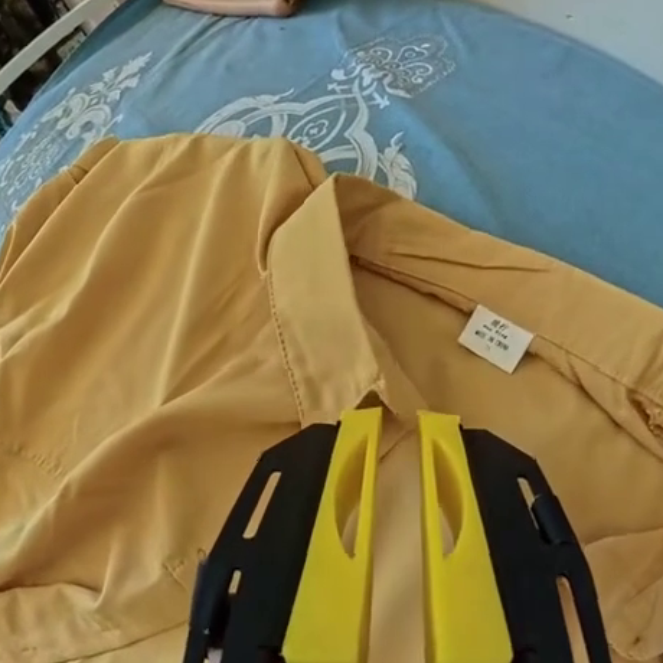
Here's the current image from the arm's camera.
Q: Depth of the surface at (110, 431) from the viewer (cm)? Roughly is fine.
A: about 26 cm
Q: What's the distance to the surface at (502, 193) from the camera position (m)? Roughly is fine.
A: about 0.29 m
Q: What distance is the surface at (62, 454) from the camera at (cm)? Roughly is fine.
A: about 27 cm
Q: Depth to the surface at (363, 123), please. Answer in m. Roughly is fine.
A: about 0.35 m
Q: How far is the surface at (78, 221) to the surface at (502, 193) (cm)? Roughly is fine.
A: about 37 cm
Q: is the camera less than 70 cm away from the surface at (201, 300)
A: yes
